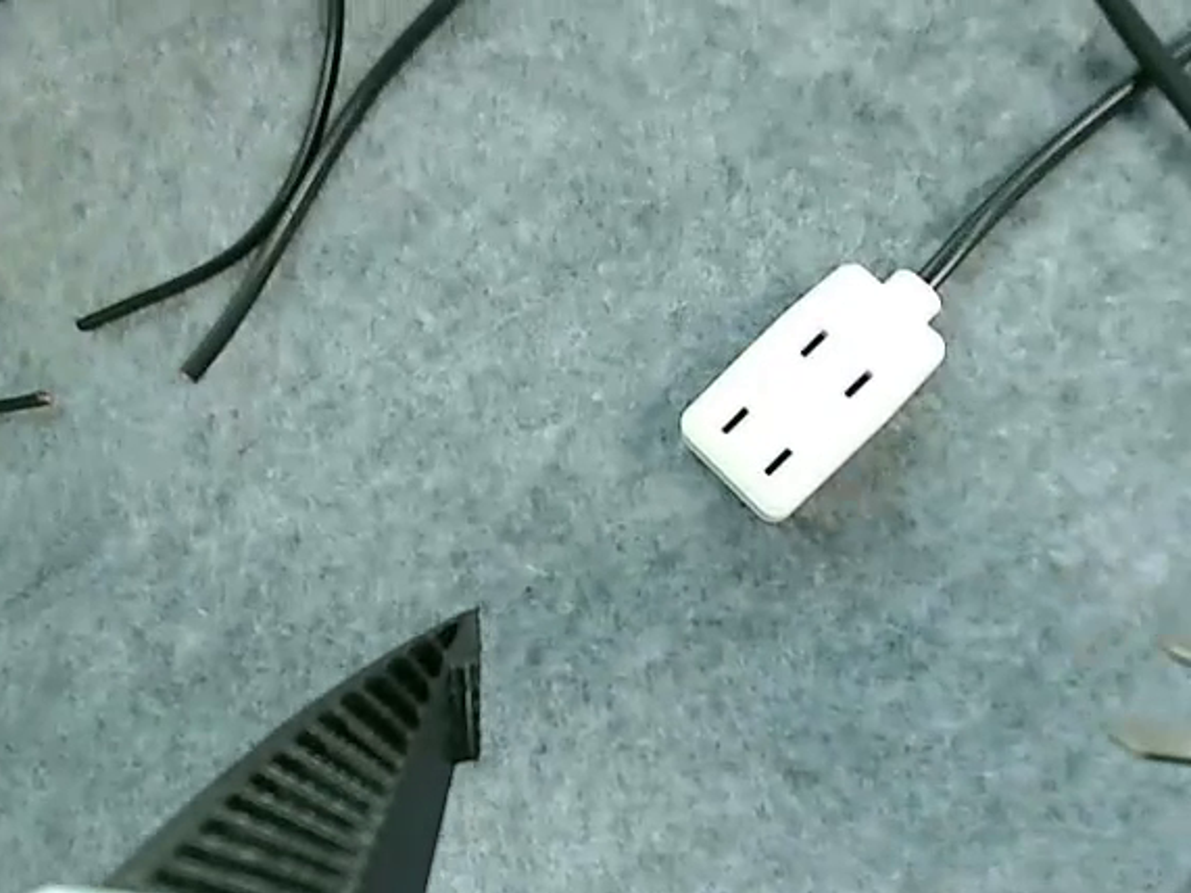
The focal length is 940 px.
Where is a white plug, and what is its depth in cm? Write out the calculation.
Position in the image: (822, 380)
Opposite edges: (722, 478), (923, 281)
Size in pixels = √((923 − 722)² + (478 − 281)²) = 281 px
Actual size ≈ 5.6 cm
Depth = focal length × actual size ÷ size in pixels = 940 × 5.6 ÷ 281 = 18.7 cm
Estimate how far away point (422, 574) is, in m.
0.23
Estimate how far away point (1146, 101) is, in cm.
19.0
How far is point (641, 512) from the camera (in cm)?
21.4
